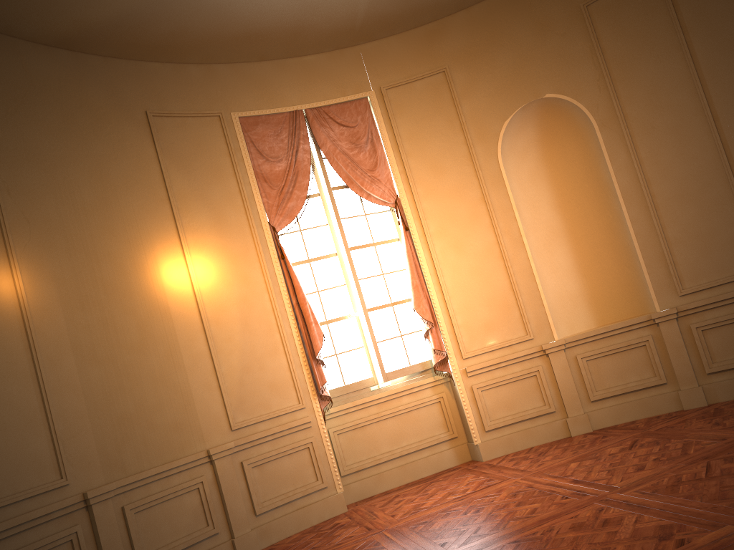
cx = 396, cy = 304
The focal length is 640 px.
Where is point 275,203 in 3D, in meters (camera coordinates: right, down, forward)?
(-1.11, -0.94, 5.87)

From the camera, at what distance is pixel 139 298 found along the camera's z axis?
495 centimetres

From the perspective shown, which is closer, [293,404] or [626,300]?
[293,404]

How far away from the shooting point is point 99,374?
453cm

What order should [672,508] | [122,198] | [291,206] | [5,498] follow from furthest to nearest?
[291,206] > [122,198] > [5,498] > [672,508]

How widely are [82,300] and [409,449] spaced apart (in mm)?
3145

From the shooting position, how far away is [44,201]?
15.0 feet

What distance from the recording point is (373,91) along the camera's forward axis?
248 inches

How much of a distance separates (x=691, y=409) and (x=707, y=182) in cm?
195

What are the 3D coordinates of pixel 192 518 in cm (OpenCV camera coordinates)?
(-153, 161, 478)

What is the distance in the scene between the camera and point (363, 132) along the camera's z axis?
244 inches

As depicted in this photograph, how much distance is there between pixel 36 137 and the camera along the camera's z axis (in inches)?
184

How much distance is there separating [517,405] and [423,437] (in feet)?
3.12

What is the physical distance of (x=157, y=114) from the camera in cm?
548

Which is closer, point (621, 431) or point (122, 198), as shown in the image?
point (122, 198)

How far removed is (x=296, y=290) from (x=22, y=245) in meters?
2.16

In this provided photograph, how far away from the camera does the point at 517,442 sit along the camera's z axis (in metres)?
5.97

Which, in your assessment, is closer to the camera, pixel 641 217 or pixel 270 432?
pixel 270 432

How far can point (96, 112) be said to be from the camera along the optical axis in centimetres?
513

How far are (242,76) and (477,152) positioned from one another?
2.35m

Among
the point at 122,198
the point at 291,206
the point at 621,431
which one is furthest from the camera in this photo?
the point at 291,206

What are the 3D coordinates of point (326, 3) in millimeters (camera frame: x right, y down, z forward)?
(-604, -2608, 5500)

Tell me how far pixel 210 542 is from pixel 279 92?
13.4ft
